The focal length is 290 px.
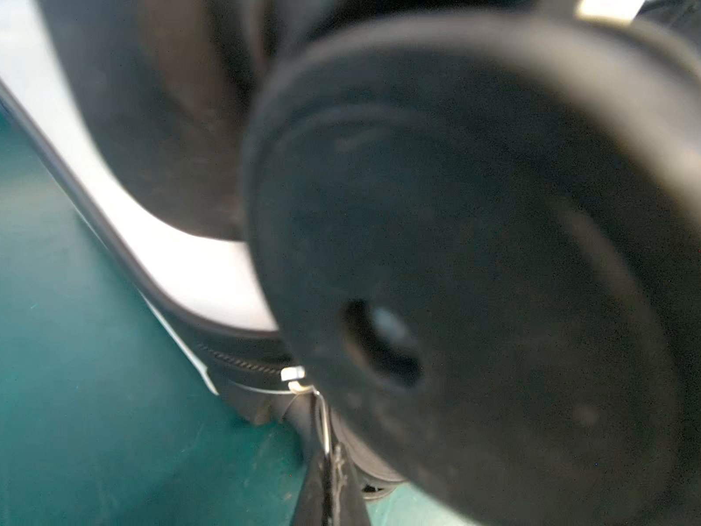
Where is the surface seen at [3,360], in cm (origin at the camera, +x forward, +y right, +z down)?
(15.9, -20.9, 5.5)

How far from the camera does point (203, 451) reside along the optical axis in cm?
15.3

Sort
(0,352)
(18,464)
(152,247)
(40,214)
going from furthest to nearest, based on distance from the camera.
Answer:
1. (40,214)
2. (0,352)
3. (18,464)
4. (152,247)

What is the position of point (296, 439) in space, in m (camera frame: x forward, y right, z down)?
(0.167, -0.032, 0.097)

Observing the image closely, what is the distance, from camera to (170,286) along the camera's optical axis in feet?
0.293

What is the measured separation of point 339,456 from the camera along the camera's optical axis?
0.082m

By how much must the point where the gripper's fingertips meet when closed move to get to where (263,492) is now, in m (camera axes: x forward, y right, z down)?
(0.057, -0.039, 0.059)

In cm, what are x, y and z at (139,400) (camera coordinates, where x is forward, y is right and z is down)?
(16.1, -12.5, 7.6)

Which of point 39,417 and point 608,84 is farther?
point 39,417

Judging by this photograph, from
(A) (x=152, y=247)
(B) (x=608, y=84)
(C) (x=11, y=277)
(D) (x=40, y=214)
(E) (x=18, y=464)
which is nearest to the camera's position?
(B) (x=608, y=84)

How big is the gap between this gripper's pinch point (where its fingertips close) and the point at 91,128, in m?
0.098

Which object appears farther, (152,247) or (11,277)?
(11,277)

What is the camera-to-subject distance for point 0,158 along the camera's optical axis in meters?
0.263

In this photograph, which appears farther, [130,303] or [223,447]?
[130,303]

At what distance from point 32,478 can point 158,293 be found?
0.137 meters

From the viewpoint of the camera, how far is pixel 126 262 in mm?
94

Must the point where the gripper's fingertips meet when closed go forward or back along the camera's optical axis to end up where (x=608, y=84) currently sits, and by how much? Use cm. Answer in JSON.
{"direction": "back", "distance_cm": 5.8}

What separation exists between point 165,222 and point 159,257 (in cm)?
2.4

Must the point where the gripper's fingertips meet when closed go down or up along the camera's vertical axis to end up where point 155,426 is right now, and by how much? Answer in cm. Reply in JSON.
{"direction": "down", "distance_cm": 3.1}

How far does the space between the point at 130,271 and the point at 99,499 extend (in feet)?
0.401

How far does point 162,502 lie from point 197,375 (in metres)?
0.061

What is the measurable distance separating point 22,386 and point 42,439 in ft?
0.119

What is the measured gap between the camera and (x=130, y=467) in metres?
0.141

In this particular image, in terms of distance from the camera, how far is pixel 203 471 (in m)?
0.147

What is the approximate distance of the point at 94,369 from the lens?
0.545 feet

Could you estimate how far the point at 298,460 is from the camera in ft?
0.528
